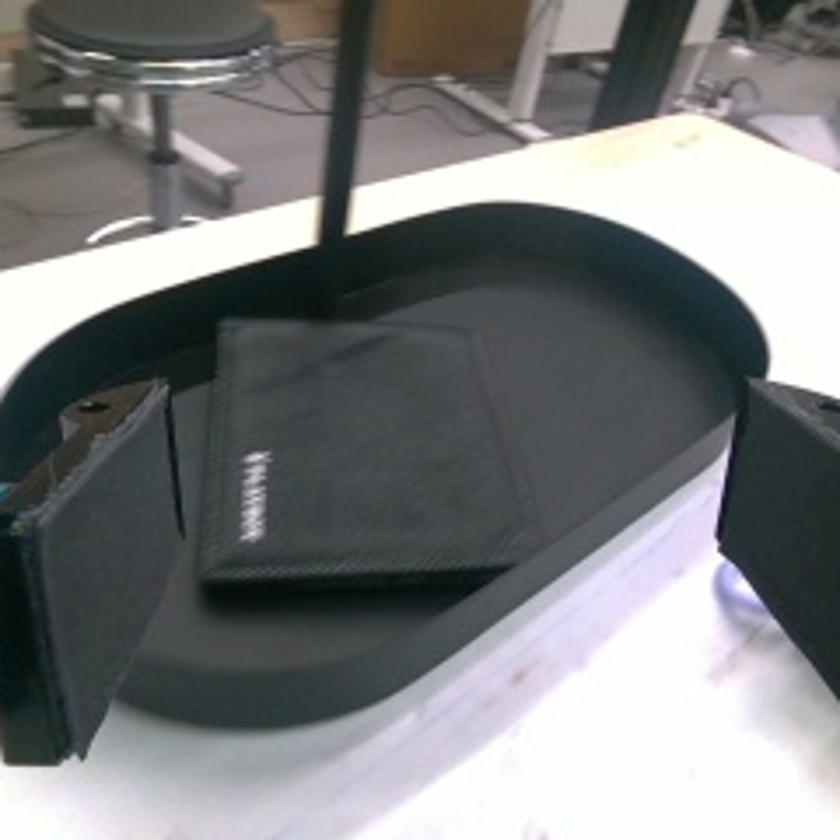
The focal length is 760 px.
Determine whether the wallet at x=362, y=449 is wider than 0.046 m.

Yes.

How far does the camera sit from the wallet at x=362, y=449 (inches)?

9.6 in.

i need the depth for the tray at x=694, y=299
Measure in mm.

330 mm.

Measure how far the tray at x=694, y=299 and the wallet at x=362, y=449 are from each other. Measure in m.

0.178 m.

